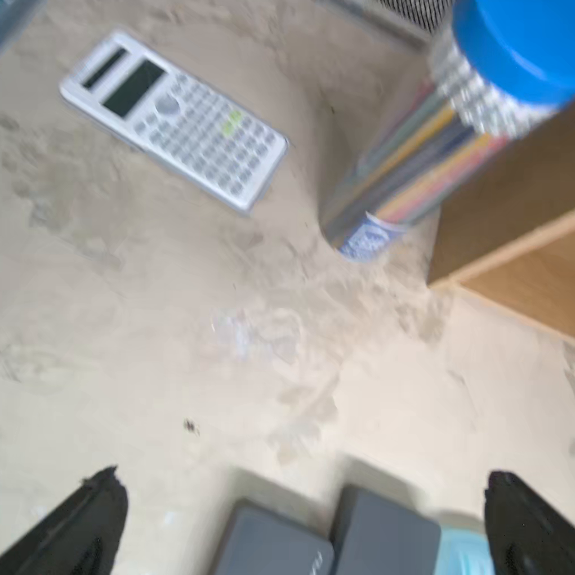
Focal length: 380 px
Am I, at my fingertips, closer than 20 inches to the grey calculator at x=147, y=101?

yes

